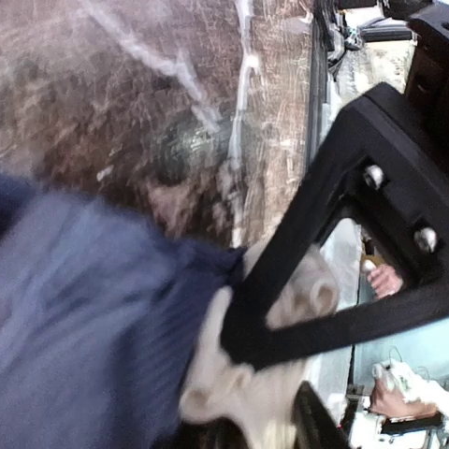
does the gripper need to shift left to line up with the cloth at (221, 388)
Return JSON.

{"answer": true}

